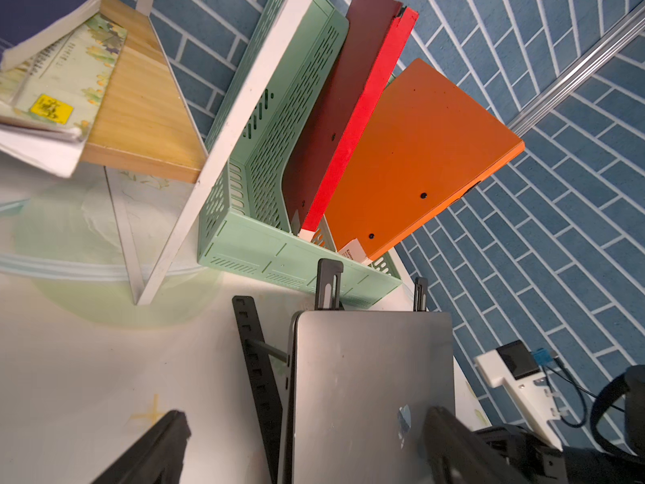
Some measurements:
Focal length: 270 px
lateral correction for the laptop @ 369,361	right
TCP to the laptop @ 369,361 along tool axis	5 inches
